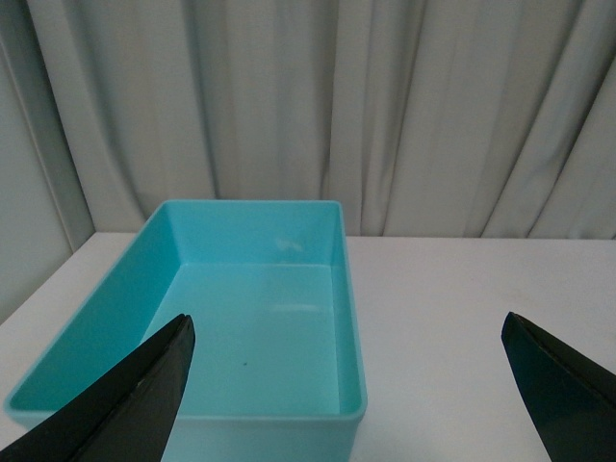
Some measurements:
camera to the point at (515, 350) distance pls

9.5 cm

How far off is the turquoise bin at (349, 318) from whoever took this picture?

32.9 cm

Tell me if the point at (432, 71) is nearer to the camera than 30 cm.

no

Which sits in front relative to the camera, the point at (547, 379) or the point at (91, 161)?

the point at (547, 379)

what depth is the point at (464, 320) at

46.6 cm

